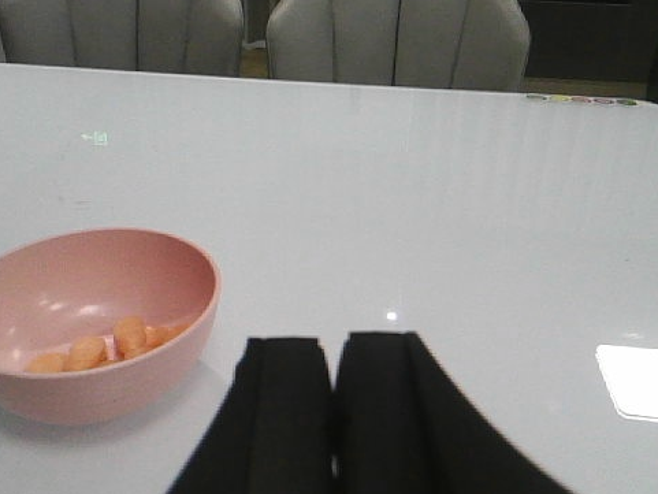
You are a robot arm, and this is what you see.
The spot at (x=645, y=174) has a depth from the camera of 0.66 m.
From where the picture was taken, the spot at (x=268, y=290) is about 0.46 m away.
The estimated depth of the spot at (x=573, y=108) from the camera is 0.83 m.
From the spot at (x=387, y=91) to the spot at (x=330, y=65) it is 0.41 m.
The segment joining the spot at (x=573, y=108) and the spot at (x=390, y=186) has a length of 0.35 m.
The estimated distance from the spot at (x=368, y=355) to the spot at (x=268, y=290) is 0.36 m.
Looking at the spot at (x=387, y=91) and the spot at (x=390, y=186), what sits nearer the lens is the spot at (x=390, y=186).
